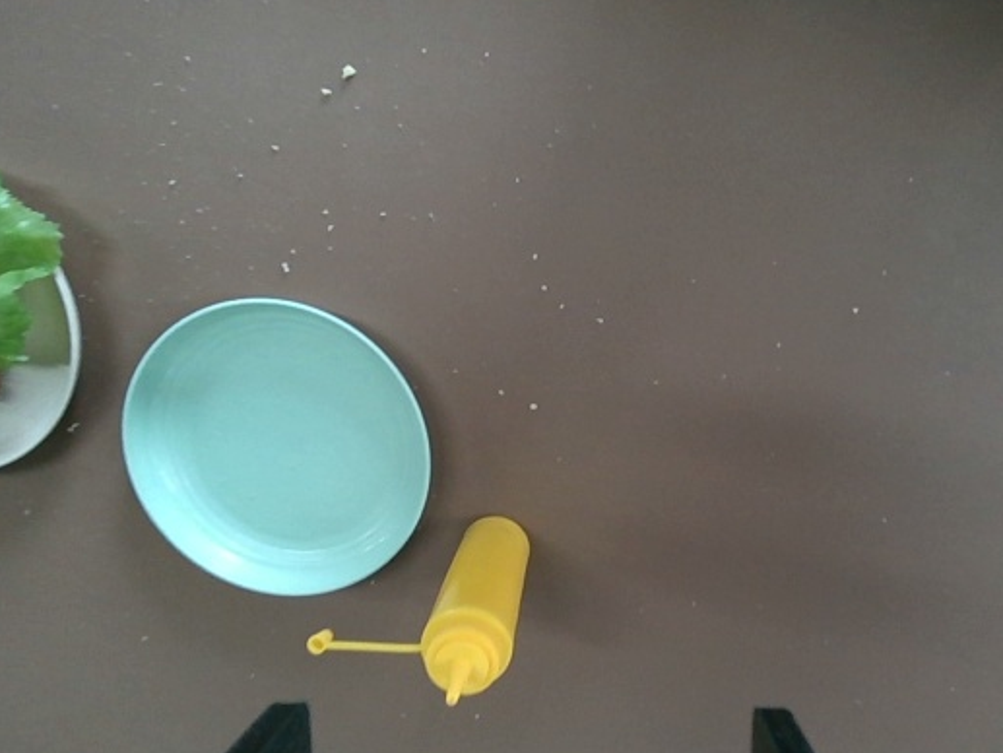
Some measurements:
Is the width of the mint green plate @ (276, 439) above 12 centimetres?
yes
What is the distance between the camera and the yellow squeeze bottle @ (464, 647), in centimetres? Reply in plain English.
The estimated depth of the yellow squeeze bottle @ (464, 647) from the camera is 37.5 centimetres.
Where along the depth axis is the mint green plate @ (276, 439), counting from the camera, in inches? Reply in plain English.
From the lens, the mint green plate @ (276, 439) is about 19.7 inches away.
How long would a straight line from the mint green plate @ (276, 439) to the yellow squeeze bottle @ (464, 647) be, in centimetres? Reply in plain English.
The distance from the mint green plate @ (276, 439) to the yellow squeeze bottle @ (464, 647) is 21.9 centimetres.
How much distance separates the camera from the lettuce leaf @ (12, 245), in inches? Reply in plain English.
The distance from the camera to the lettuce leaf @ (12, 245) is 16.8 inches.
